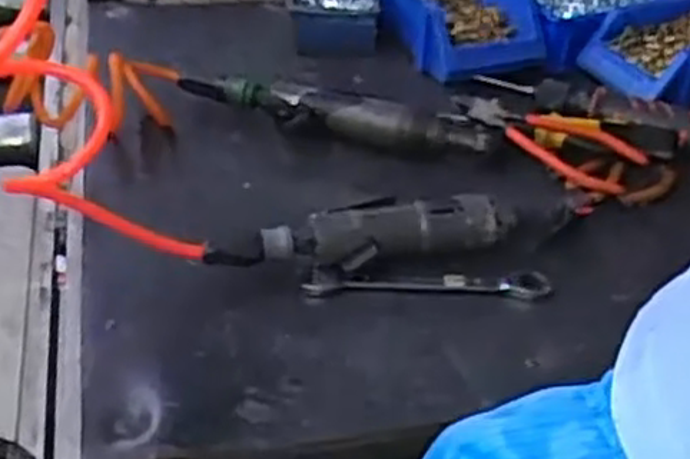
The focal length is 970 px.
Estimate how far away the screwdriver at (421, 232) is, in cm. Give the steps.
Edges: (203, 262), (581, 201)
True span across the view ≈ 27.9 cm
Span in the image = √((581 − 203)² + (262 − 201)²) = 383 px
Distance = focal length × true span / span in the image = 970 × 27.9 / 383 = 70.7 cm
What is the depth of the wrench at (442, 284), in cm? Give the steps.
Edges: (302, 284), (551, 287)
True span across the view ≈ 17.5 cm
Span in the image = √((551 − 302)² + (287 − 284)²) = 249 px
Distance = focal length × true span / span in the image = 970 × 17.5 / 249 = 68.2 cm
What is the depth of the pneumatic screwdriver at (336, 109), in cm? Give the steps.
Edges: (177, 79), (497, 149)
True span across the view ≈ 28.4 cm
Span in the image = √((497 − 177)² + (149 − 79)²) = 328 px
Distance = focal length × true span / span in the image = 970 × 28.4 / 328 = 84.0 cm
